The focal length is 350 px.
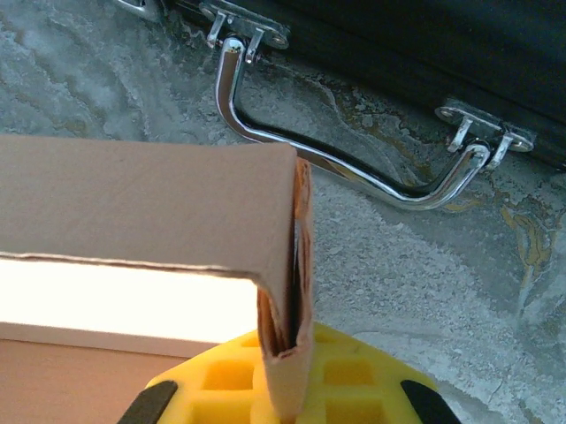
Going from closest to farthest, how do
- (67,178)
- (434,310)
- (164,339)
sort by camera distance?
(67,178), (164,339), (434,310)

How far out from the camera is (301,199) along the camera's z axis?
0.069 metres

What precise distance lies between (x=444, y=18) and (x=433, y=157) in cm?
6.8

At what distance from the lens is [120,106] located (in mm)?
154

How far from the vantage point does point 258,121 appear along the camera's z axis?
5.77 inches

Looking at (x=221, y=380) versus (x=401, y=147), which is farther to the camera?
(x=401, y=147)

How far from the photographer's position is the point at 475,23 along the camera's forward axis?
9.2 centimetres

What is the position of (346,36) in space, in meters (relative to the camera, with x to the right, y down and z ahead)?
(0.020, -0.057, 0.111)

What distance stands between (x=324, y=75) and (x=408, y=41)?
0.055m

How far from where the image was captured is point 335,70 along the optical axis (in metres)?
0.136

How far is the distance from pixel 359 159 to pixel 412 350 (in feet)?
0.276

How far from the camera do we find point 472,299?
0.147 meters

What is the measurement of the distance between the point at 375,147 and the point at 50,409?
0.170m

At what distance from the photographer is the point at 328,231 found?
0.150m

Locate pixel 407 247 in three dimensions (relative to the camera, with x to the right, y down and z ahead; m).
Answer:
(0.053, 0.015, 0.149)

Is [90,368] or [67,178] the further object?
[90,368]

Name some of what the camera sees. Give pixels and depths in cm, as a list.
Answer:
- glossy chrome metal handle (354, 174): 14.2 cm
- paper box (150, 204): 5.6 cm

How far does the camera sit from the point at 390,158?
151 mm
